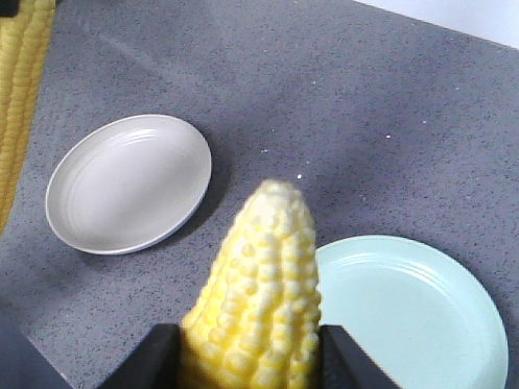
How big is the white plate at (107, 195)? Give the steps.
Actual size ≈ 19.7 cm
Edge pixels: (50, 224), (207, 146)
Apparent size = √((207 - 50)² + (224 - 146)²) = 175 px
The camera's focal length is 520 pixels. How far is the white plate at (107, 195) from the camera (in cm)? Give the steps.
Distance = focal length × actual size / apparent size = 520 × 19.7 / 175 = 58.5 cm
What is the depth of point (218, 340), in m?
0.103
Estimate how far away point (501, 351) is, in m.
0.404
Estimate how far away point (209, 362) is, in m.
0.103
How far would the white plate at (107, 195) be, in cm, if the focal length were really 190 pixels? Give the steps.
Distance = focal length × actual size / apparent size = 190 × 19.7 / 175 = 21.4 cm
